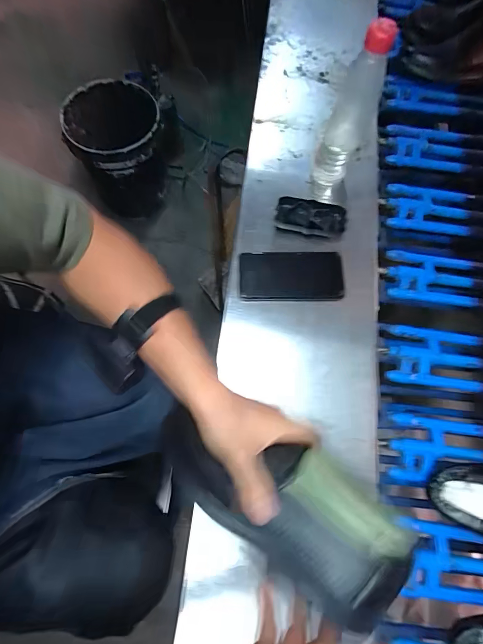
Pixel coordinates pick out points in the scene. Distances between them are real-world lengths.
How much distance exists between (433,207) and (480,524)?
522 mm

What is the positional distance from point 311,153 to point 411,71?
1.166ft

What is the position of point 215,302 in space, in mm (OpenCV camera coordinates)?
(-96, -71, 1237)

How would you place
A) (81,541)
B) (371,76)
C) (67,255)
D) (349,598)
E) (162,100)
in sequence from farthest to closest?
(162,100) > (371,76) > (81,541) > (67,255) > (349,598)

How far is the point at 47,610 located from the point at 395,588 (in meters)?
0.365

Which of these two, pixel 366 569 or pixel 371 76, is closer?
pixel 366 569

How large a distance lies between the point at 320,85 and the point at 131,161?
636 millimetres

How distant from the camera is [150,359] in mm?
332

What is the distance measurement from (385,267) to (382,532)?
43.3cm

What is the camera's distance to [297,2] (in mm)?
768

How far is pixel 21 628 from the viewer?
14.44 inches

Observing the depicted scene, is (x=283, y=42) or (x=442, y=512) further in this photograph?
(x=283, y=42)

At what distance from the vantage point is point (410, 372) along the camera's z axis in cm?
52.9

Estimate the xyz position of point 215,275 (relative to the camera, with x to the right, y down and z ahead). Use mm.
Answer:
(-94, -167, 1205)

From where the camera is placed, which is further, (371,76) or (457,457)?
(457,457)

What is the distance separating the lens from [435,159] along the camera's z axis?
0.674 m

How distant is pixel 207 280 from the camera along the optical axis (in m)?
1.240

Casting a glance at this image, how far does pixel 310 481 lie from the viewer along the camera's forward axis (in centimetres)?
29.5

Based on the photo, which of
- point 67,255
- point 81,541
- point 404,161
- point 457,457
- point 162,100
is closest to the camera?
point 67,255

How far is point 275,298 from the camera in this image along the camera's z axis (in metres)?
0.516

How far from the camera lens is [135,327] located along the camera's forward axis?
326mm

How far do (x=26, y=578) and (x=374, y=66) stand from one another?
716 mm

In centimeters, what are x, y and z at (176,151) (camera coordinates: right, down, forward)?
(-27.8, -72.8, 143.8)
